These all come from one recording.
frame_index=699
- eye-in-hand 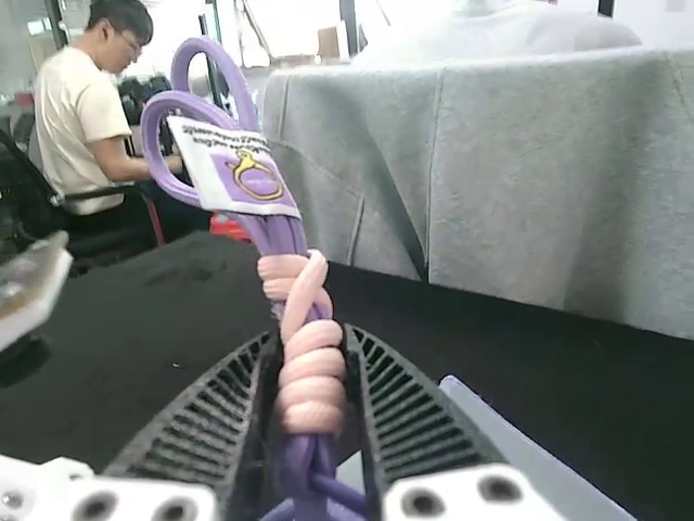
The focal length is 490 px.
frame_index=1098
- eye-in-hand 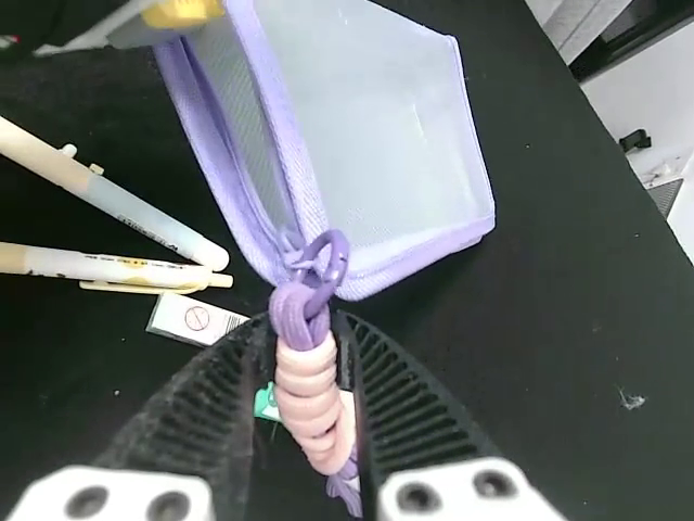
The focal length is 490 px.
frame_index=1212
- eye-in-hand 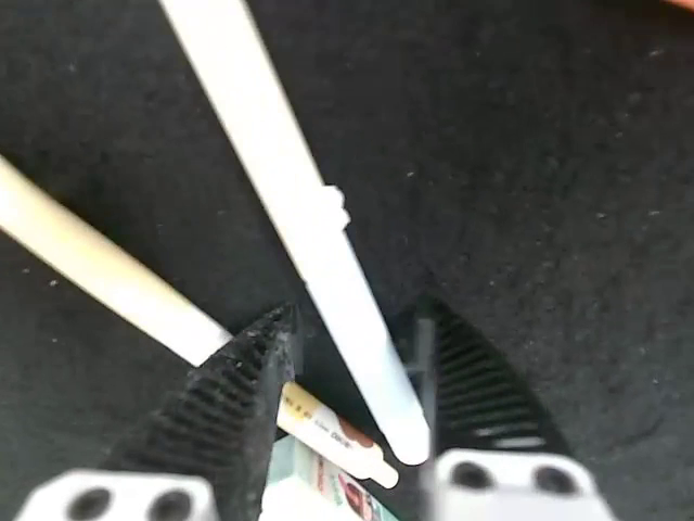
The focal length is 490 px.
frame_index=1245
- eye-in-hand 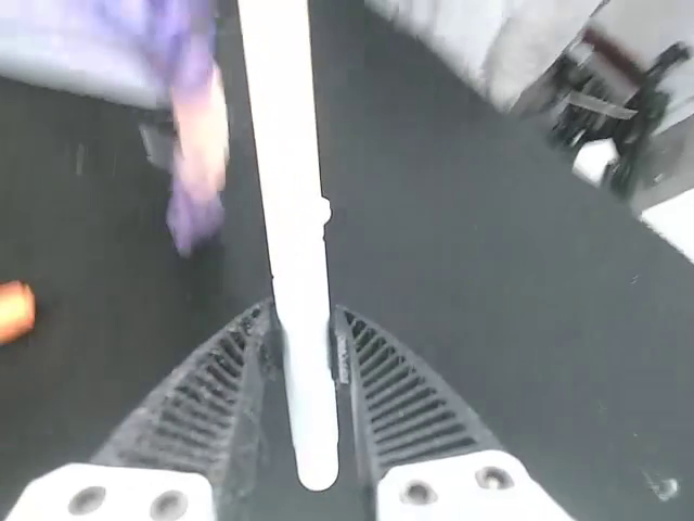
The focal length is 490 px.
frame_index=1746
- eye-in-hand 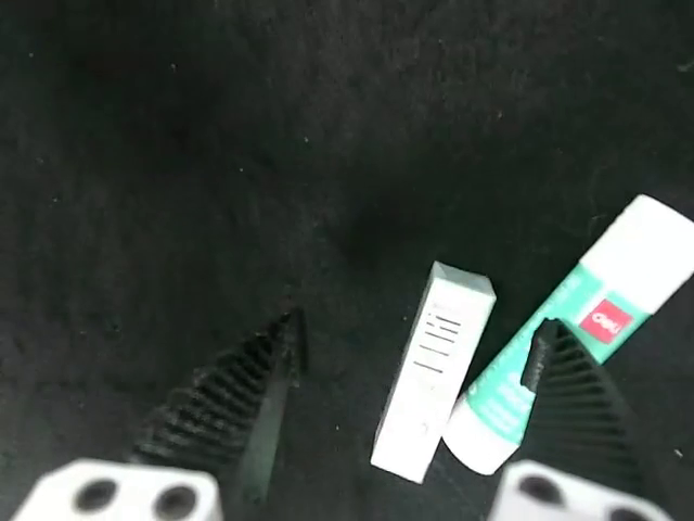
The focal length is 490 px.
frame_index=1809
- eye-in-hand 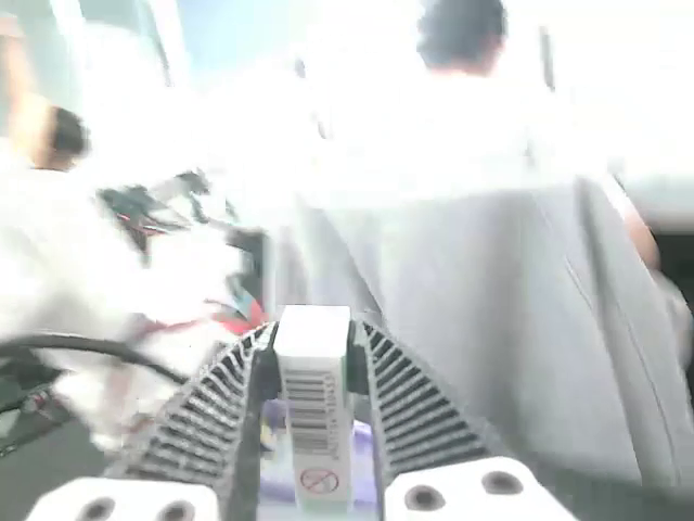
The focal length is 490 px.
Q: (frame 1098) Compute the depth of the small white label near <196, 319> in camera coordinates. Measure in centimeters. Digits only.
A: 21
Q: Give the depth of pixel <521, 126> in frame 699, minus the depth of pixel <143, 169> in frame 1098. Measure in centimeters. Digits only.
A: 23
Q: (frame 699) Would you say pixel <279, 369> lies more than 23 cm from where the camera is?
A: no
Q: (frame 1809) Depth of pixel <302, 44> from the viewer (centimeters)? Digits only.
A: 232
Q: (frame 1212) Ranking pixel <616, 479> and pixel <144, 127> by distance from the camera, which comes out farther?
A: pixel <616, 479>
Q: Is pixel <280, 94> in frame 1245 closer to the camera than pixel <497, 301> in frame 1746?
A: yes
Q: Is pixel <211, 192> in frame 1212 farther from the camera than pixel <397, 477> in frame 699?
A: yes
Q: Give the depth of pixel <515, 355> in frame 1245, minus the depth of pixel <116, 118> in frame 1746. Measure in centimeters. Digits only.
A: 15
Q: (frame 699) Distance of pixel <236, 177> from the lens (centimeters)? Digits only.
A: 13
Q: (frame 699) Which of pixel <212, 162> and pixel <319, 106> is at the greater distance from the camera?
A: pixel <319, 106>
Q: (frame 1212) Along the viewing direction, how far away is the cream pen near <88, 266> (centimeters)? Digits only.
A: 11
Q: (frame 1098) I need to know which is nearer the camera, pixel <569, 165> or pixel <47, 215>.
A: pixel <47, 215>
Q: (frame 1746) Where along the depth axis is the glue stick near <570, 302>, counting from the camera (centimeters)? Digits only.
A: 14
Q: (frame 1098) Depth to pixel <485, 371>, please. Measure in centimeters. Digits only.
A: 27
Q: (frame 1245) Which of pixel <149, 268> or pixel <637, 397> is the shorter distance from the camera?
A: pixel <149, 268>
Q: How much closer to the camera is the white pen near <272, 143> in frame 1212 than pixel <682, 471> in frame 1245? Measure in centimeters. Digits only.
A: 20
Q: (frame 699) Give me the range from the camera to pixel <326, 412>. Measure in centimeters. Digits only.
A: 11
